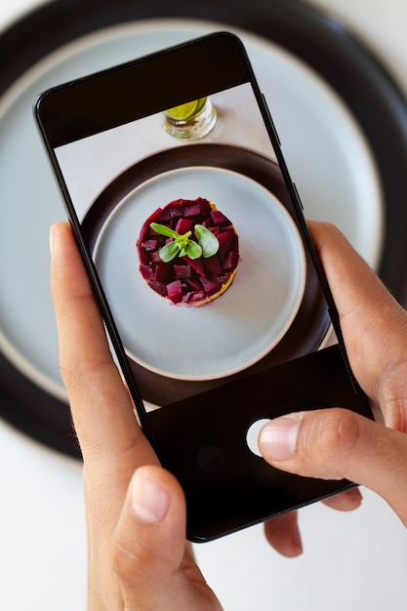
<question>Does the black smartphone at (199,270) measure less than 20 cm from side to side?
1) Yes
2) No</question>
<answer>1</answer>
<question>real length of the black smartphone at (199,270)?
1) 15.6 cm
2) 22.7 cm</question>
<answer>1</answer>
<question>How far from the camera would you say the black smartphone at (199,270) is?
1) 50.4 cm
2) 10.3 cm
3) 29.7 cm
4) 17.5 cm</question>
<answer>3</answer>
